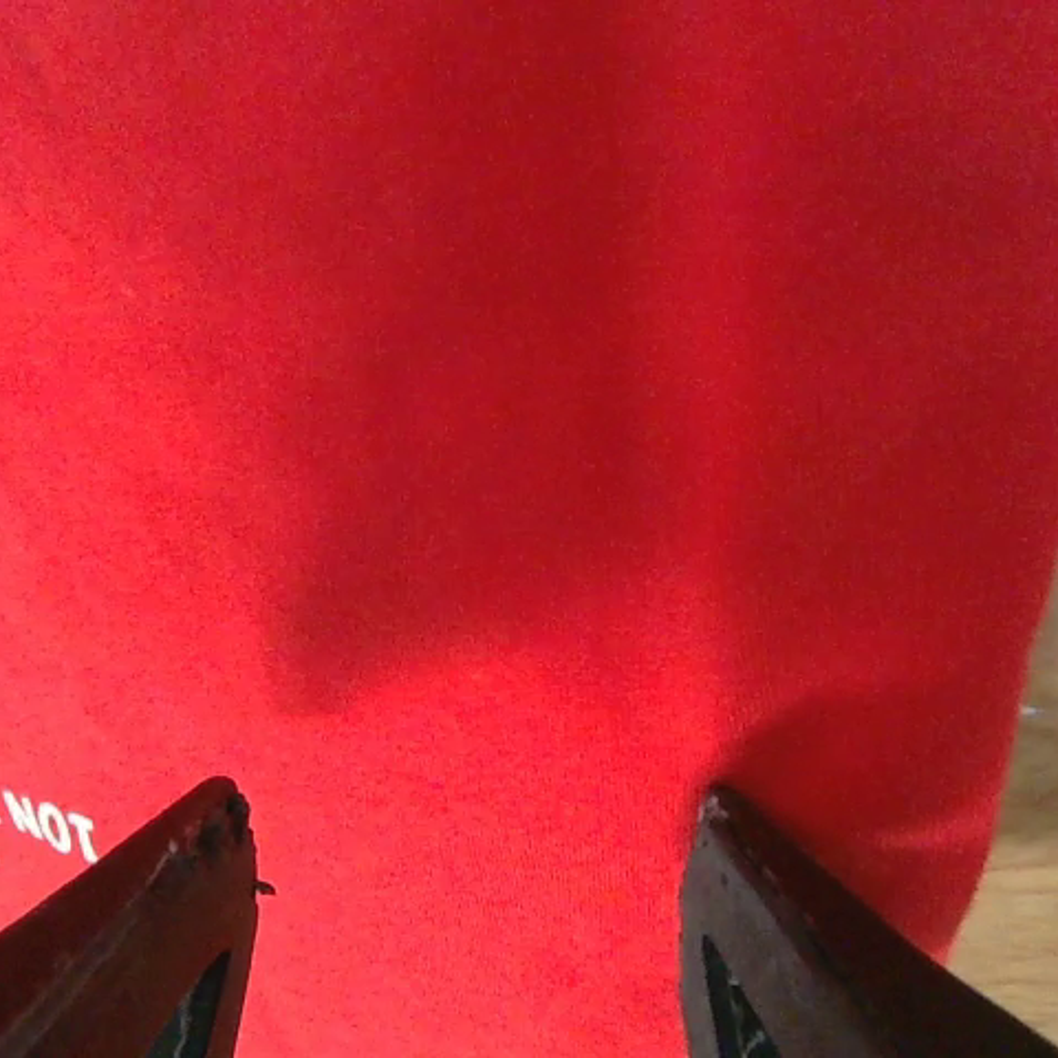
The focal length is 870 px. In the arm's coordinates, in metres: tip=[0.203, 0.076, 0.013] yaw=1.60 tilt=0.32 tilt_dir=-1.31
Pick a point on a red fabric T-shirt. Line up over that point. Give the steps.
Red fabric T-shirt: at (422, 596)
Spot straight below the gripper: (483, 798)
Error right in the picture ≈ -0.006 m
Error up in the picture ≈ 0.028 m
Picture right, in the arm's axes = (cos(yaw), sin(yaw)) = (cos(1.60), sin(1.60)) = (-0.029, 1.000)
Picture up, in the arm's axes = (-sin(yaw), cos(yaw)) = (-1.000, -0.029)
Move = error right * picture right + error up * picture up = -0.006 * (-0.029, 1.000) + 0.028 * (-1.000, -0.029) = (-0.028, -0.007) m
New position = tip + move = (0.203, 0.076) + (-0.028, -0.007) = (0.175, 0.069) m
Length of the move = sqrt((-0.028)^2 + (-0.007)^2) = 0.029 m
Lined up to begin with (within 0.02 m)? 0.029 >= 0.02, so no
